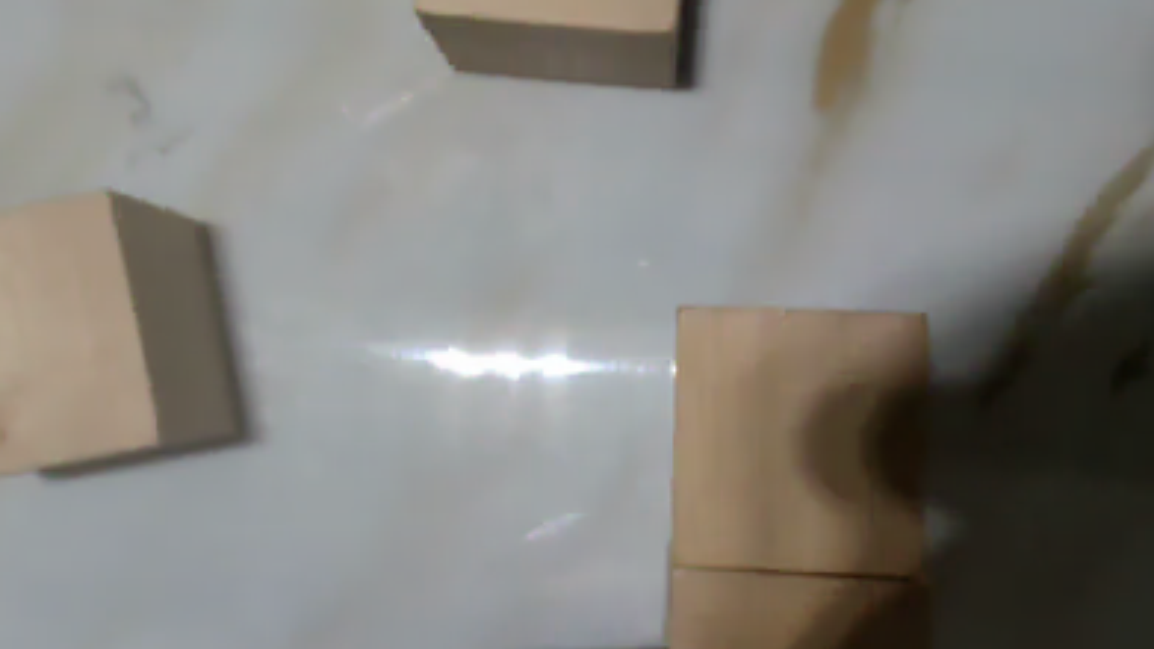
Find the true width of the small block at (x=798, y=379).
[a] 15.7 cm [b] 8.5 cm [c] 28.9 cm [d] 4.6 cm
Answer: [d]
